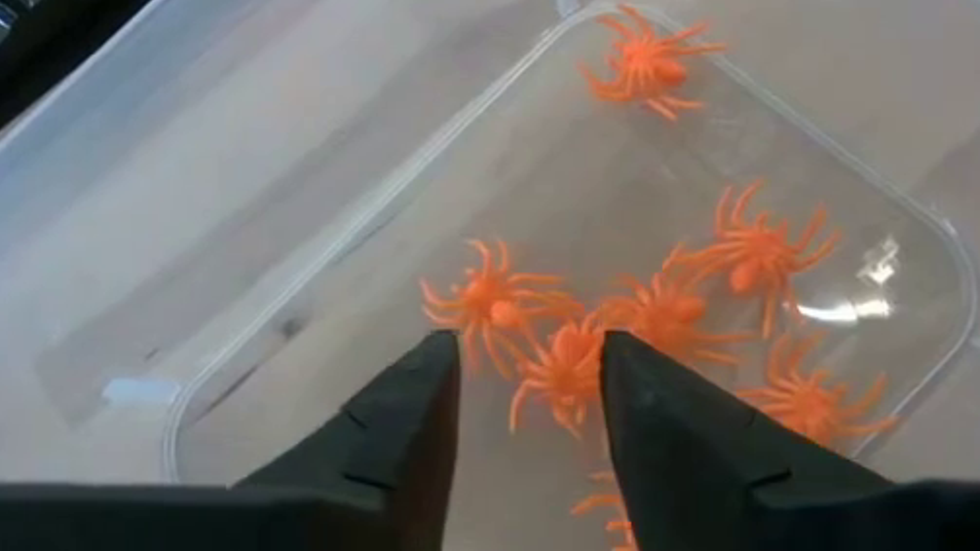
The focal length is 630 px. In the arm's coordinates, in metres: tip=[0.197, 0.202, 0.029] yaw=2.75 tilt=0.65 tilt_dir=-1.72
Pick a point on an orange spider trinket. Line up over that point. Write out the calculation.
Orange spider trinket: pixel (564, 368)
Spot straight below the gripper: (555, 384)
Gap right in the image ≈ 0.002 m
Gap up in the image ≈ 0.004 m
Image right, in the arm's axes = (cos(yaw), sin(yaw)) = (cos(2.75), sin(2.75)) = (-0.924, 0.382)
Image up, in the arm's axes = (-sin(yaw), cos(yaw)) = (-0.382, -0.924)
Move = gap right × image right + gap up × image up = 0.002 × (-0.924, 0.382) + 0.004 × (-0.382, -0.924) = (-0.003, -0.003) m
Target = tip + move = (0.197, 0.202) + (-0.003, -0.003) = (0.194, 0.199) m
Distance to move = √((-0.003)² + (-0.003)²) = 0.004 m
Lined up before moving (within 0.02 m)? 0.004 < 0.02, so yes
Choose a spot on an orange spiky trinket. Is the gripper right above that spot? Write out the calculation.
Orange spiky trinket: pixel (495, 306)
Spot straight below the gripper: (555, 384)
Gap right in the image ≈ -0.014 m
Gap up in the image ≈ 0.019 m
Image right, in the arm's axes = (cos(yaw), sin(yaw)) = (cos(2.75), sin(2.75)) = (-0.924, 0.382)
Image up, in the arm's axes = (-sin(yaw), cos(yaw)) = (-0.382, -0.924)
Move = gap right × image right + gap up × image up = -0.014 × (-0.924, 0.382) + 0.019 × (-0.382, -0.924) = (0.006, -0.023) m
Target = tip + move = (0.197, 0.202) + (0.006, -0.023) = (0.203, 0.179) m
Distance to move = √(0.006² + (-0.023)²) = 0.024 m
Lined up (within 0.02 m)? 0.024 ≥ 0.02, so no
